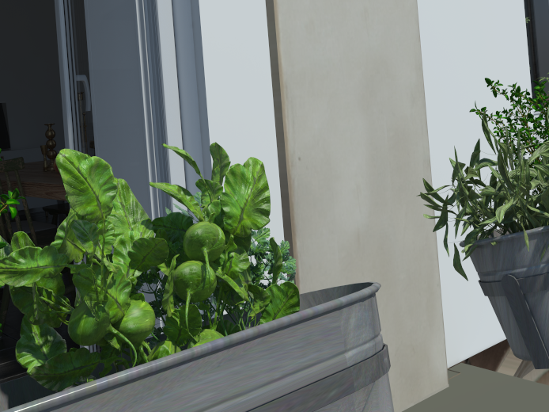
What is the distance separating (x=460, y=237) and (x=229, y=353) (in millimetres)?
2208

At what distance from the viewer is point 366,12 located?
208cm

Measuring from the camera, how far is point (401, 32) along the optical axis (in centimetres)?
220

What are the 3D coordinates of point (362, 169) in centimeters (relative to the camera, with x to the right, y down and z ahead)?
(26, -11, 209)

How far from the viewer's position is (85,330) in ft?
1.61

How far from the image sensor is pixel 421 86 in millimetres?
2273

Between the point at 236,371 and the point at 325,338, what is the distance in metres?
0.09

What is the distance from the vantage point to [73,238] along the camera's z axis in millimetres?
505

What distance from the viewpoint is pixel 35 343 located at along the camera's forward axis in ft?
1.81

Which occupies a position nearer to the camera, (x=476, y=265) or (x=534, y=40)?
(x=476, y=265)

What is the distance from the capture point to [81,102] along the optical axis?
44.8 feet

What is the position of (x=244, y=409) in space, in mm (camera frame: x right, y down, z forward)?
(-22, 140, 514)

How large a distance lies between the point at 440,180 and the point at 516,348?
1636 mm

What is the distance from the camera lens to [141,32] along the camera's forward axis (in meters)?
1.89

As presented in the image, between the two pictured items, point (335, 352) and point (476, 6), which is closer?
point (335, 352)

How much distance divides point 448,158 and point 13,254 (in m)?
2.23

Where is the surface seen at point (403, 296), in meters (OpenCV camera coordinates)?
(0.39, 0.27, 2.24)

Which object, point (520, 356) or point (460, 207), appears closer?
point (520, 356)

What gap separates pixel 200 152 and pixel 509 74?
1.53 m

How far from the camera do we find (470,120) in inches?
104

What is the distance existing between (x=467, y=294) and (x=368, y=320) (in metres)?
2.13

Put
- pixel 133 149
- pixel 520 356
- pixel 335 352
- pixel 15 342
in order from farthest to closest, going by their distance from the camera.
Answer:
1. pixel 133 149
2. pixel 15 342
3. pixel 520 356
4. pixel 335 352

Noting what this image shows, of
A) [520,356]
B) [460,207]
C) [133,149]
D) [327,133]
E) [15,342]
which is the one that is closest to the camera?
[520,356]
